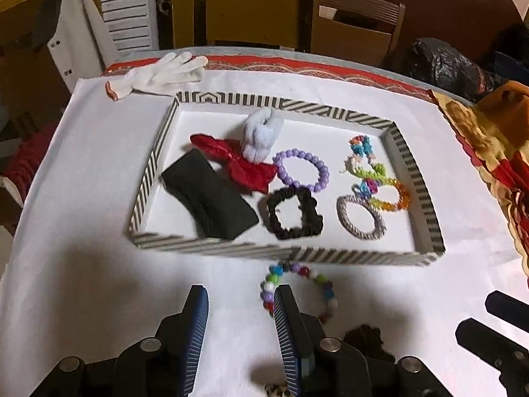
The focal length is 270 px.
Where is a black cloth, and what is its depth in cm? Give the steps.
Position in the image: (218, 208)
Edge pixels: (190, 213), (229, 181)
Span in pixels = sqrt((229 - 190)^2 + (213 - 181)^2) = 50 px
True span ≈ 4.9 cm
Depth = focal length * true span / span in pixels = 270 * 4.9 / 50 = 26.5 cm
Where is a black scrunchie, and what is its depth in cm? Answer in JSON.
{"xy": [312, 222], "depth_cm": 27.5}
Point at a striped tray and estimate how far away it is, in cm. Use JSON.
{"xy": [425, 236], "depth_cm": 27.4}
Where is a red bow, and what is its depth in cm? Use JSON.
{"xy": [253, 176], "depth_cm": 28.0}
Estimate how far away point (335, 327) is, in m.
0.231
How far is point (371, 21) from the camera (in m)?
0.773
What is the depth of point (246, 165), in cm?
29.9
